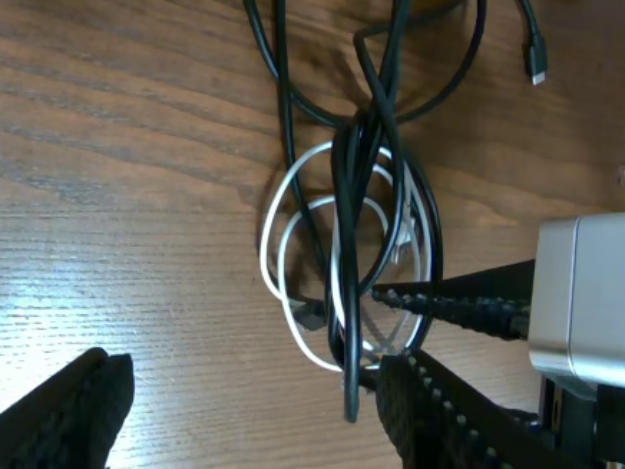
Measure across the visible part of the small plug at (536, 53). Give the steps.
True size: about 2.9 cm
Edges: (536, 35), (536, 85)
Size in the image = 85 - 35 = 50 px
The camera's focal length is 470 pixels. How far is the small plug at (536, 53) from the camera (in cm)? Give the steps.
Depth = focal length * true size / size in the image = 470 * 2.9 / 50 = 27.3 cm
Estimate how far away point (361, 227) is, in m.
0.258
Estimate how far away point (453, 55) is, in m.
0.257
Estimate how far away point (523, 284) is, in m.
0.177
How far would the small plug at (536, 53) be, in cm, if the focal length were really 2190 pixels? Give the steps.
Depth = focal length * true size / size in the image = 2190 * 2.9 / 50 = 127.0 cm
